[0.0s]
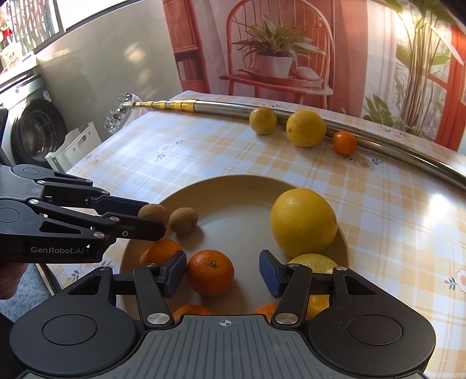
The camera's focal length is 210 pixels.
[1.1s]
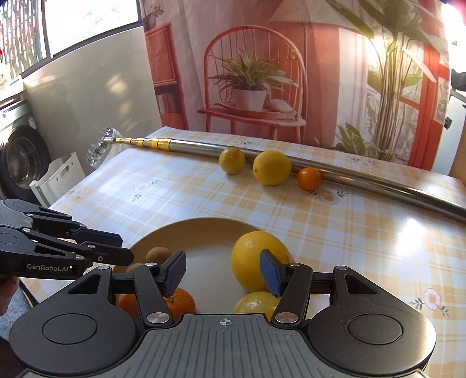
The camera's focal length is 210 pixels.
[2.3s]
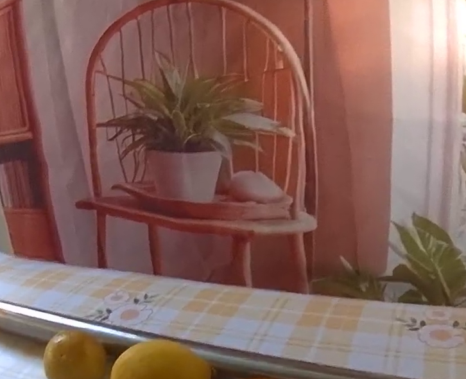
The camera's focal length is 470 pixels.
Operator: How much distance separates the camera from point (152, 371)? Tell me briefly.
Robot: The distance from the camera to point (152, 371) is 25.8 cm.
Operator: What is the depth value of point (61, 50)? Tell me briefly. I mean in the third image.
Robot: Point (61, 50) appears at a camera distance of 81.7 cm.
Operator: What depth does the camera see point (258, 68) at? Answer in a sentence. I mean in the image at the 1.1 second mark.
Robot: As far as I can tell, point (258, 68) is 65.5 cm from the camera.
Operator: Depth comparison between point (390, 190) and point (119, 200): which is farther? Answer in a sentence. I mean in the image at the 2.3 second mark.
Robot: Given point (390, 190) and point (119, 200), the farther one from the lens is point (119, 200).
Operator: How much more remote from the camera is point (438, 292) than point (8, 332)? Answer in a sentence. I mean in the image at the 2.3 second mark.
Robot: How much farther point (438, 292) is than point (8, 332) from the camera: 25.0 cm.
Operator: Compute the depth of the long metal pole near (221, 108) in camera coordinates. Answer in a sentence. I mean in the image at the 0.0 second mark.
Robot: The camera's distance to the long metal pole near (221, 108) comes out to 40.3 cm.
